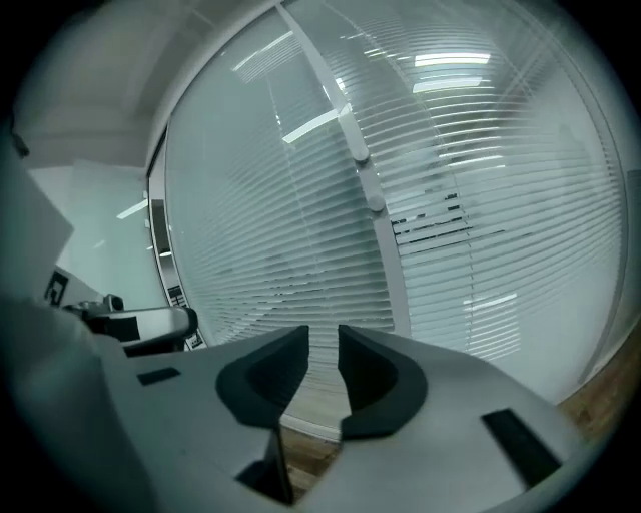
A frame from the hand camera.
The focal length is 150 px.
From the look of it, the spot at (211, 362) is 2 inches from the camera.
